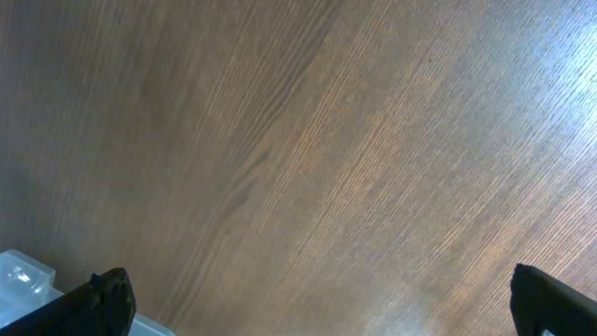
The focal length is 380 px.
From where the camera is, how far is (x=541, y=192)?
12.29 inches

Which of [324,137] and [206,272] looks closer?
[324,137]

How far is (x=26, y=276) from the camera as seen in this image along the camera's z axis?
46.8cm

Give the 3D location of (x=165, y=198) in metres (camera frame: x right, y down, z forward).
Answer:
(-0.137, 0.031, 0.395)

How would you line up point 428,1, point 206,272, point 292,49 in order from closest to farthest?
point 428,1
point 292,49
point 206,272

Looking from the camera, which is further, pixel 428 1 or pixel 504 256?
pixel 504 256

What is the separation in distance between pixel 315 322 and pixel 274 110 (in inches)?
9.23

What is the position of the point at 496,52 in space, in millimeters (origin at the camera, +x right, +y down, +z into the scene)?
(154, -89, 281)

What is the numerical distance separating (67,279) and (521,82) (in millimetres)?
529

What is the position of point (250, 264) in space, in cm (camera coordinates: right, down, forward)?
(-4.9, 10.1, 40.2)

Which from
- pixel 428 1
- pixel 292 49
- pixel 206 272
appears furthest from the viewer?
pixel 206 272

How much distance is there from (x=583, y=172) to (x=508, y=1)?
0.153 m

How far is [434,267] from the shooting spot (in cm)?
35.8

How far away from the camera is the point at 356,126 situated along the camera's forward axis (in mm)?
325

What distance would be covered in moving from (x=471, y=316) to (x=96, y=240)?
408 millimetres

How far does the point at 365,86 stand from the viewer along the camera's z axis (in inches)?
12.25

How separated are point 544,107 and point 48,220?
0.516 meters

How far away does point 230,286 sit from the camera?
0.418m

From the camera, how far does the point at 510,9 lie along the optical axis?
26.9 centimetres

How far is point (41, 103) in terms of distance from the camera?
1.268ft

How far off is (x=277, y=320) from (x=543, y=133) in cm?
32.1

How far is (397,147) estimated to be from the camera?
1.065ft

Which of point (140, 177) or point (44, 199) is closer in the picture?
point (140, 177)
